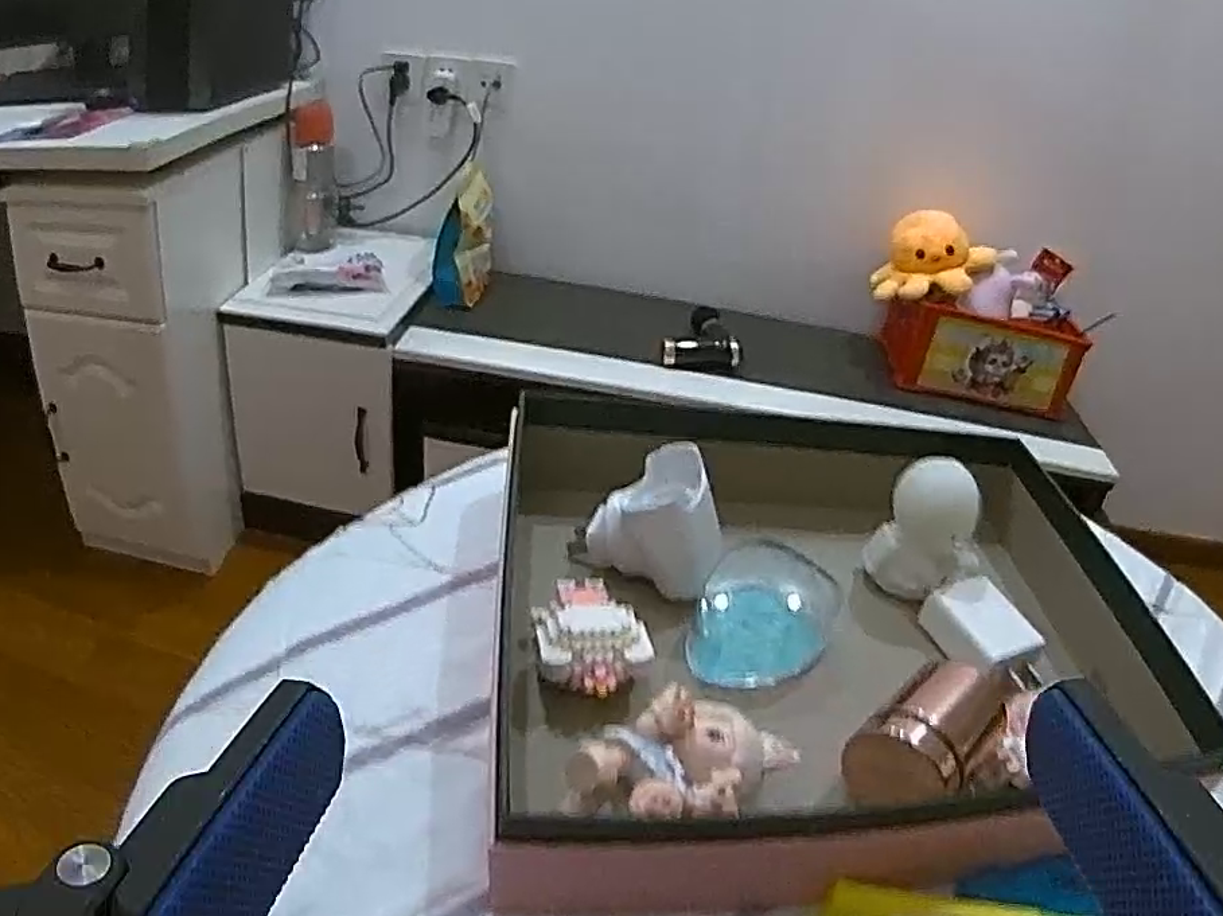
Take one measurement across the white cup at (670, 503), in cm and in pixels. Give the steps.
True size ≈ 6.4 cm
Edges: (637, 578), (696, 446)
Size in pixels = √((696 − 637)² + (578 − 446)²) = 145 px
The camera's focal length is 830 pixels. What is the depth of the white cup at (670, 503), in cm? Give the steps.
Distance from the camera = focal length × true size / size in pixels = 830 × 6.4 / 145 = 36.6 cm
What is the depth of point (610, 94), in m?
1.314
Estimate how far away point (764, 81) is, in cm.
129.2
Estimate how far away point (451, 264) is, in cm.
127.6
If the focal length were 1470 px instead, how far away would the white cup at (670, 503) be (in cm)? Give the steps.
Distance from the camera = focal length × true size / size in pixels = 1470 × 6.4 / 145 = 64.9 cm
